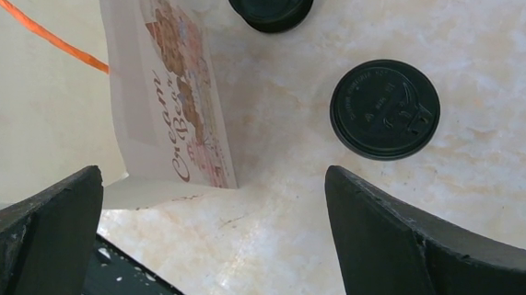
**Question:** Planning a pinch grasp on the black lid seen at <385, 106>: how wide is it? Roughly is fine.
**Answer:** 9 centimetres

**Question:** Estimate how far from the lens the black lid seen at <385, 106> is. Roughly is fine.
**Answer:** 34 centimetres

